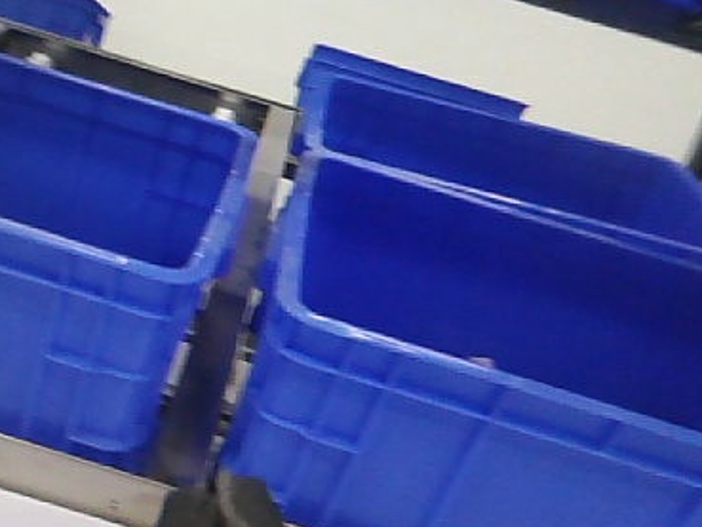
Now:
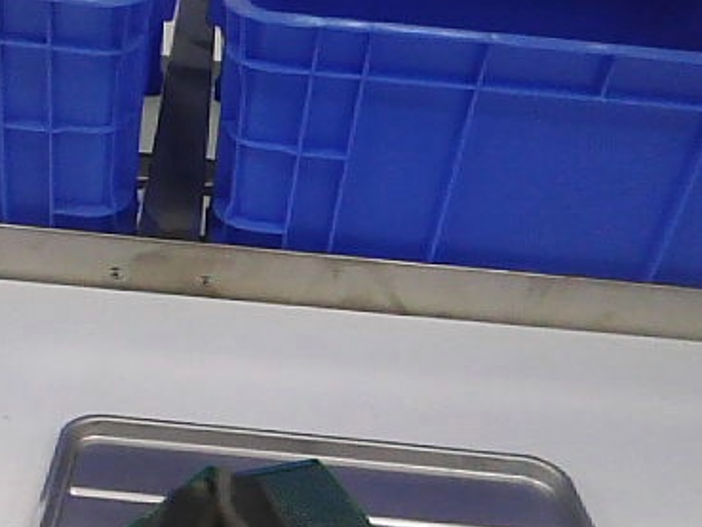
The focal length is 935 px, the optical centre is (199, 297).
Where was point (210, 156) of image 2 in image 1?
[228, 399]
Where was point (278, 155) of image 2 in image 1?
[292, 433]
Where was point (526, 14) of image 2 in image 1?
[552, 313]
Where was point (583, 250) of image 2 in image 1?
out of view
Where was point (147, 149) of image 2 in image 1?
[171, 379]
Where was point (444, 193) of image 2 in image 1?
[442, 503]
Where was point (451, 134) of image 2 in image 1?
[458, 453]
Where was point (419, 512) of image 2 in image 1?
out of view
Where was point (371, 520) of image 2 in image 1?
out of view
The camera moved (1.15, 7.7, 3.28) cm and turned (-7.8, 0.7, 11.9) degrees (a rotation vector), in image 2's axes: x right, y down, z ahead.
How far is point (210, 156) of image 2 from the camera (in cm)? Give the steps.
Same point in image 1: (228, 399)
Lens distortion: small
With the camera's turn undone = (228, 399) rotated by (7.8, -0.7, -11.9) degrees = (224, 265)
Parallax in y = 265 - 156 = 109 px
Pixels from centre = 265 - 297 = -32 px
Depth = (focal length * move down - pixels from centre * move ahead) / parallax = (935 * 7.7 - (-32) * 3.28) / 109 = (7199.5 - (-104.96)) / 109 = 7304.46 / 109 = 67.0 cm
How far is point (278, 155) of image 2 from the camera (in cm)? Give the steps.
Same point in image 1: (292, 433)
Lens distortion: small
With the camera's turn undone = (292, 433) rotated by (7.8, -0.7, -11.9) degrees = (292, 285)
Parallax in y = 285 - 155 = 130 px
Pixels from centre = 285 - 297 = -12 px
Depth = (focal length * move down - pixels from centre * move ahead) / parallax = (935 * 7.7 - (-12) * 3.28) / 130 = (7199.5 - (-39.36)) / 130 = 7238.86 / 130 = 55.7 cm
